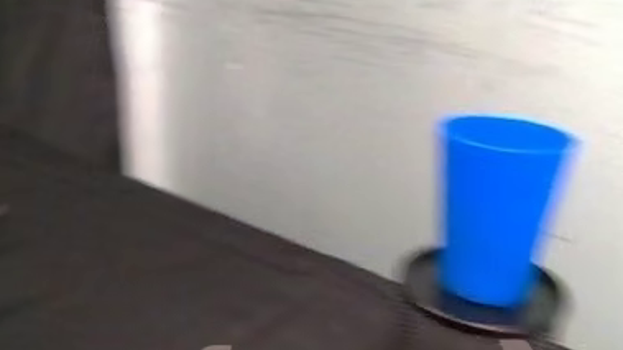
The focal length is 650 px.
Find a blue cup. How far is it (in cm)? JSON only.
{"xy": [503, 161], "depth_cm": 28.0}
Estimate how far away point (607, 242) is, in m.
0.701
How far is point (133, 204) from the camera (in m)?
0.626
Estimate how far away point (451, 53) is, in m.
0.757
